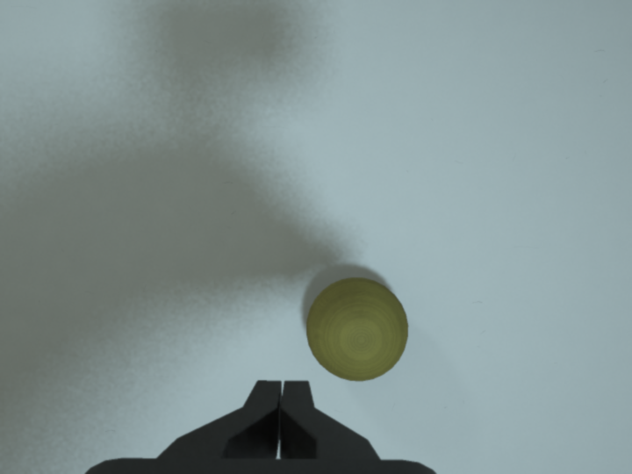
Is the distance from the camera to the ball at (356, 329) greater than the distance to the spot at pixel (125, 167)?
No

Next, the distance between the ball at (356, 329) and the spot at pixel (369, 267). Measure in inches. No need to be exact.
It comes to 3 in.

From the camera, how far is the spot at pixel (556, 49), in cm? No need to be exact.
I'd estimate 33 cm.

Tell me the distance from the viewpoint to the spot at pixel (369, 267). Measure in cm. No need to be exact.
It's roughly 34 cm from the lens.

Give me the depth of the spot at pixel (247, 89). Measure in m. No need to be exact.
Somewhere near 0.34 m.

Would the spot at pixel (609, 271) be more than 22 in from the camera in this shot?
No

